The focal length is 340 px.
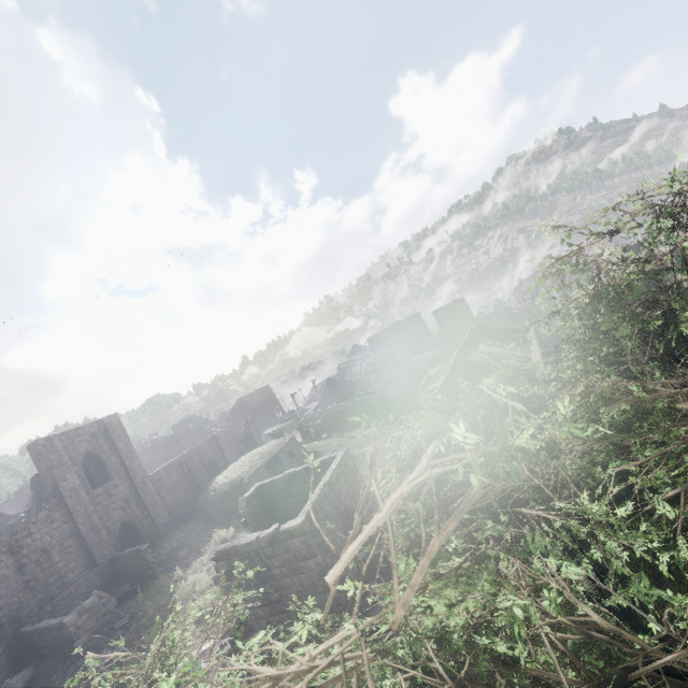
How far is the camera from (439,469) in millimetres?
898

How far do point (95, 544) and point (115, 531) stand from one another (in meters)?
1.64

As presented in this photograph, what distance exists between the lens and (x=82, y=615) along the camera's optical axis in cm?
1742

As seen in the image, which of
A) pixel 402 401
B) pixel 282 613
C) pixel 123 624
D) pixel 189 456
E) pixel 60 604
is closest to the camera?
pixel 282 613

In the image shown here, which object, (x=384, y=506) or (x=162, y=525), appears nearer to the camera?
(x=384, y=506)

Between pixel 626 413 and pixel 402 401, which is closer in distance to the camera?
pixel 626 413

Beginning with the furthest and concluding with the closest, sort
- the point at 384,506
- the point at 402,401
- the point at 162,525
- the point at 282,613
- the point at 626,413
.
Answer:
the point at 402,401 > the point at 162,525 > the point at 282,613 > the point at 626,413 > the point at 384,506

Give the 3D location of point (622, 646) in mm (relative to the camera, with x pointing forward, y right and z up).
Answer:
(1566, 1270, -1378)

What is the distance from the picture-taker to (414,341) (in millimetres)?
71750

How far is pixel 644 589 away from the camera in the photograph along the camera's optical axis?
1.37m

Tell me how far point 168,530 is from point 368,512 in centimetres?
2119

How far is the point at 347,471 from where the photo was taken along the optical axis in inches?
637

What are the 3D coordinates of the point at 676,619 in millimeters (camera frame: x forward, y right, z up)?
(2477, 2395, -1985)

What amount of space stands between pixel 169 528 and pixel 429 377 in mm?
31913

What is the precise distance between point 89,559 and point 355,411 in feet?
89.9

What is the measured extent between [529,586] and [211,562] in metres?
26.4

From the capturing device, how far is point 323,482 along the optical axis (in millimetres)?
14297

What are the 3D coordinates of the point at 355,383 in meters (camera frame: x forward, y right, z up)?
(52.66, 1.73, -6.01)

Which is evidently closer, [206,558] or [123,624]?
[123,624]

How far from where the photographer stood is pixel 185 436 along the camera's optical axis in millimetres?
58812

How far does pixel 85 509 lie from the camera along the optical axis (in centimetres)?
2411

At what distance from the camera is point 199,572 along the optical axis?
2189cm

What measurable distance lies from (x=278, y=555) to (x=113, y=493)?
70.3ft
